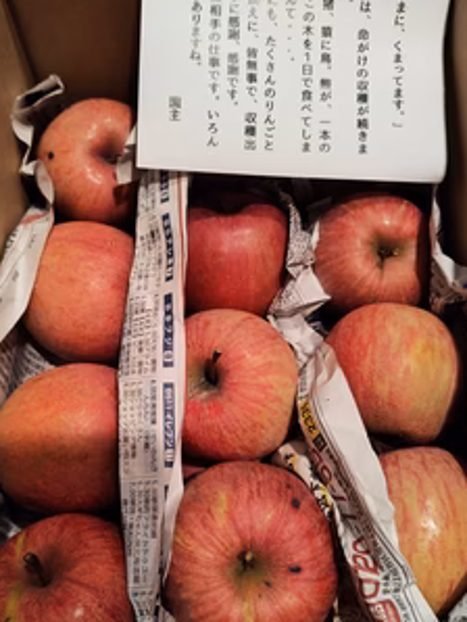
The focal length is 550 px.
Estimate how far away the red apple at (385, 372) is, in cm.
35.1
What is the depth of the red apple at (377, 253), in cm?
40.6
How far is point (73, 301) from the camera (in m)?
0.321
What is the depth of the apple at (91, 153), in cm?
41.9
